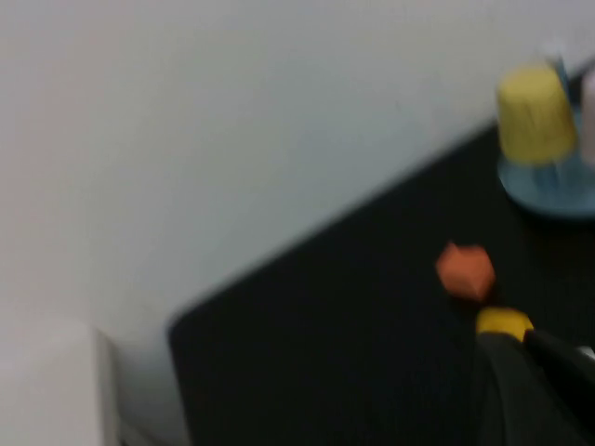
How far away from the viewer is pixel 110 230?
2.269ft

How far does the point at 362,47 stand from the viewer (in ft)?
2.234

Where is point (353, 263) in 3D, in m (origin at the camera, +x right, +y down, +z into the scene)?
(0.067, 0.043, 0.697)

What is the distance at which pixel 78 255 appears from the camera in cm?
69.5

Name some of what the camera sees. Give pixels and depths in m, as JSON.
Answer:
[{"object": "duck", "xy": [502, 321], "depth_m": 0.510}]

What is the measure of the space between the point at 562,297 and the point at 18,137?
57.1cm

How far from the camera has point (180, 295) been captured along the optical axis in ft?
2.562

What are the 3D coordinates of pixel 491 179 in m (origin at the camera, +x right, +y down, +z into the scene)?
(0.239, -0.061, 0.710)

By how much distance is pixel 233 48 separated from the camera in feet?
2.063

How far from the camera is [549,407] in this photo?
0.085 meters

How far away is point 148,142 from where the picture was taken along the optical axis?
2.134ft

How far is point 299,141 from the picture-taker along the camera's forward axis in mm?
719

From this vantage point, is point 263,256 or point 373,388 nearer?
point 373,388

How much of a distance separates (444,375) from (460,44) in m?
0.427

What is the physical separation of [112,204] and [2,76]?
180 millimetres

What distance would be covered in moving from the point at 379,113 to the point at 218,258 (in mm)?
290
